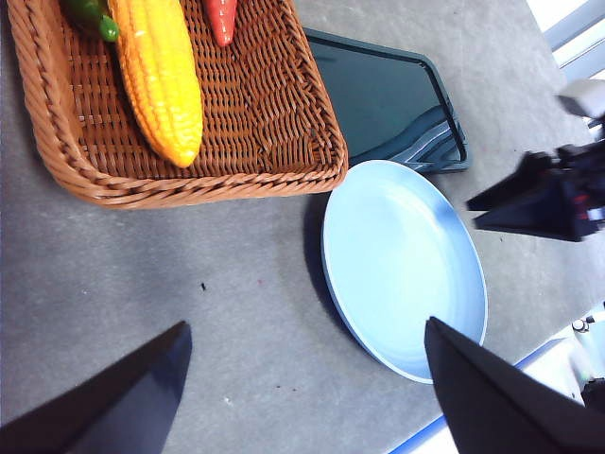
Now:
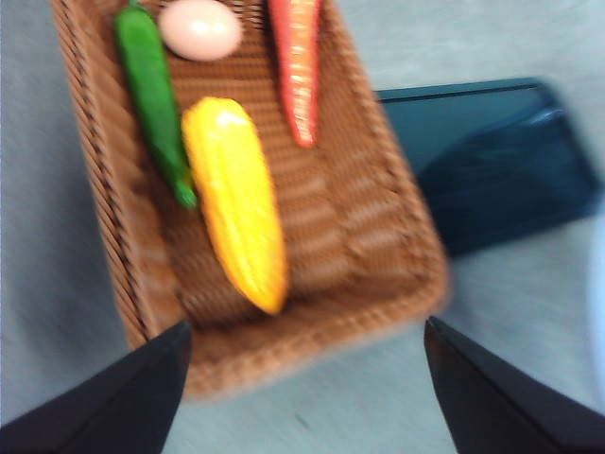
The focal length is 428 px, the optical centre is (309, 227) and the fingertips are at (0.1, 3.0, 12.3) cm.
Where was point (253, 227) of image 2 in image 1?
[175, 79]
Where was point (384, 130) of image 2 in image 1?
[301, 37]
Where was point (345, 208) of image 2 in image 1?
[259, 105]
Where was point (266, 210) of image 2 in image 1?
[189, 70]
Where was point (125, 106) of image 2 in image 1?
out of view
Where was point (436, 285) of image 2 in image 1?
[340, 168]
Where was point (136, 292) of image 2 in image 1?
[50, 96]
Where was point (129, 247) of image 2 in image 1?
[46, 55]
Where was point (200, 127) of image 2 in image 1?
out of view
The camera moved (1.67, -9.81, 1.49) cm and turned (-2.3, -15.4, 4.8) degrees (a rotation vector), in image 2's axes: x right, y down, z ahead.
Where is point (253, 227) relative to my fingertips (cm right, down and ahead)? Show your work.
In image 1: (175, 79)
Lens distortion: small
Without the rotation = (175, 79) rotated by (2.3, 15.4, -4.8) degrees = (281, 74)
Shift in y = 74 - 227 = -153 px
Pixels from centre = 74 - 227 = -153 px
Depth = (focal length * move down - pixels from centre * move ahead) / shift = (428 * (-9.81) - (-153) * 1.49) / (-153) = (-4198.68 - (-227.97)) / (-153) = -3970.71 / (-153) = 26.0 cm
Right of the camera = (x - centre x) * depth / focal length = (253 - 309) * 26.0 / 428 = -3.4 cm
Down from the camera = (y - centre y) * depth / focal length = (227 - 227) * 26.0 / 428 = 0.0 cm
From the fingertips = (right, down, depth) - fingertips = (-3.4, 0.0, 26.0) - (0.1, 3.0, 12.3) = (-3.5, -3.0, 13.7) cm
Between the fingers? no
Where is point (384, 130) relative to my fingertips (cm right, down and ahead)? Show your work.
In image 1: (301, 37)
Lens distortion: small
Without the rotation = (301, 37) rotated by (2.3, 15.4, -4.8) degrees = (401, 7)
Shift in y = 7 - 130 = -123 px
Pixels from centre = 7 - 227 = -220 px
Depth = (focal length * move down - pixels from centre * move ahead) / shift = (428 * (-9.81) - (-220) * 1.49) / (-123) = (-4198.68 - (-327.8)) / (-123) = -3870.88 / (-123) = 31.5 cm
Right of the camera = (x - centre x) * depth / focal length = (384 - 309) * 31.5 / 428 = 5.5 cm
Down from the camera = (y - centre y) * depth / focal length = (130 - 227) * 31.5 / 428 = -7.1 cm
From the fingertips = (right, down, depth) - fingertips = (5.5, -7.1, 31.5) - (0.1, 3.0, 12.3) = (5.4, -10.1, 19.2) cm
Between the fingers? no
